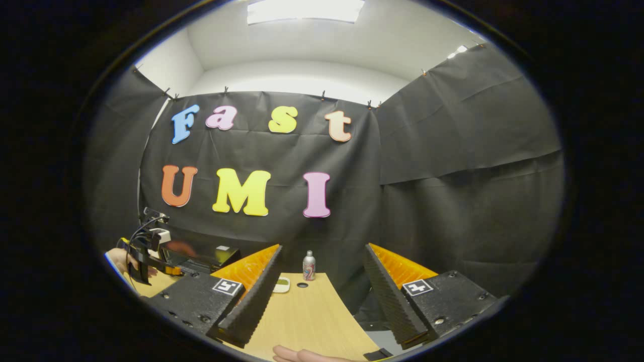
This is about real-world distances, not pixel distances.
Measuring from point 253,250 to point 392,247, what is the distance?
0.832 metres

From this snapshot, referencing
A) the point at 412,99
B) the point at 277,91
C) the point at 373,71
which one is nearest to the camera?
the point at 412,99

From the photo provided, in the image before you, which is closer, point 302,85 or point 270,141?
point 270,141

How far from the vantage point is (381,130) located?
112.6cm

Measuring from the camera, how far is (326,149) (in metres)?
1.052

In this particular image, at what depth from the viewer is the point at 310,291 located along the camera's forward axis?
1.964ft

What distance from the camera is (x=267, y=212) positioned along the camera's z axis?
0.884 meters

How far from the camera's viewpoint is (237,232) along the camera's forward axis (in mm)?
805

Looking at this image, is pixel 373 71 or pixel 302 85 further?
pixel 373 71

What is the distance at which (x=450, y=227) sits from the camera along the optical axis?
532 mm

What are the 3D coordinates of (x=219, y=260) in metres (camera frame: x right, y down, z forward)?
(-0.385, 0.324, 0.449)

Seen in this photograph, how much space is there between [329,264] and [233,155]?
995mm

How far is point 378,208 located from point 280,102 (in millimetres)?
1108

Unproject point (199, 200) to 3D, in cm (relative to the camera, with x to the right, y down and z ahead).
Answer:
(-74.4, 11.5, 76.7)

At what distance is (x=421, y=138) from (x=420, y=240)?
62.2 centimetres

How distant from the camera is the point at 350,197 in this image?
1026 millimetres

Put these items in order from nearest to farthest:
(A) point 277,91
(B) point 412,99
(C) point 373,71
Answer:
(B) point 412,99 < (A) point 277,91 < (C) point 373,71

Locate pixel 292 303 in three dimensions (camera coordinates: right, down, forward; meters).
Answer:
(-0.123, 0.542, 0.468)

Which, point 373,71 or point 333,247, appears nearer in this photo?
point 333,247

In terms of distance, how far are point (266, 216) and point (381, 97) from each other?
1.735 meters

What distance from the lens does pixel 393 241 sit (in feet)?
2.862

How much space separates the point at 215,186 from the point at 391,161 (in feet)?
3.722

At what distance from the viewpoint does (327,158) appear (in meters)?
1.039
